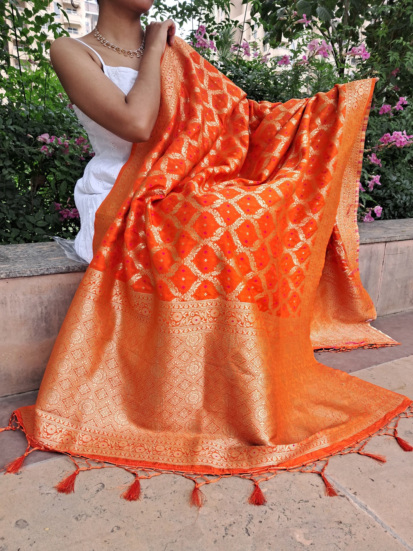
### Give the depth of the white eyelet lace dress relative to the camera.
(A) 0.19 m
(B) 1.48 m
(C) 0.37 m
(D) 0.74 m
B

